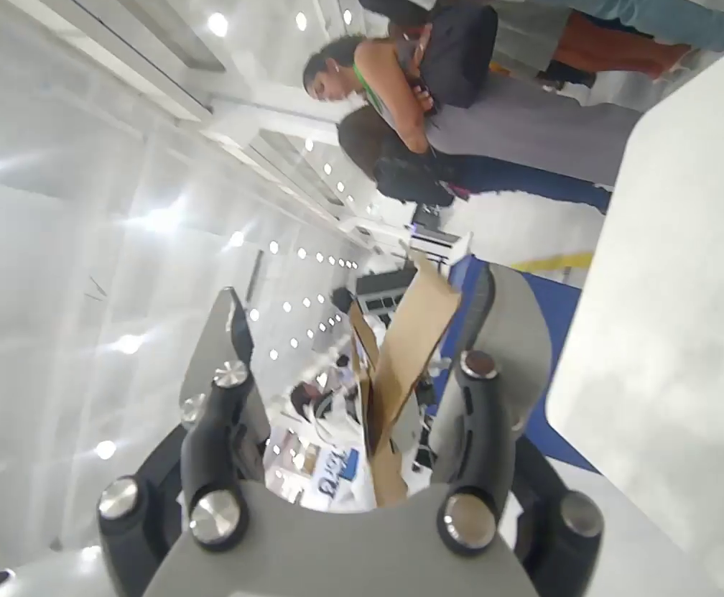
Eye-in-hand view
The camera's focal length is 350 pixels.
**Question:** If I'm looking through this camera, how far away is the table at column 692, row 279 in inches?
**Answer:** 16.5 inches

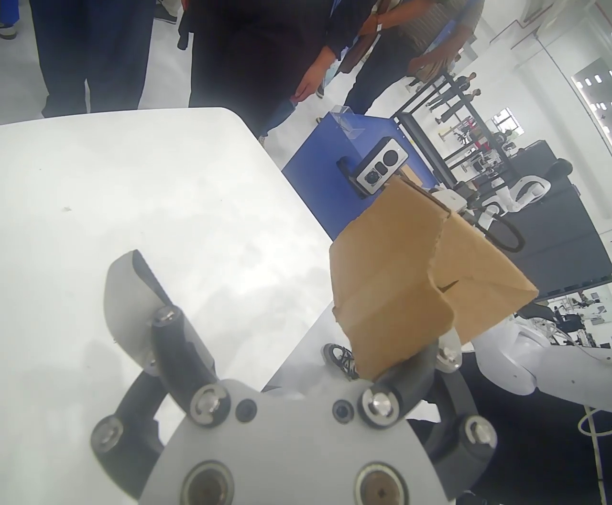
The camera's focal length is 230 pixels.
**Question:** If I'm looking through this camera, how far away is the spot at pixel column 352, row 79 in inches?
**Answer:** 141.7 inches

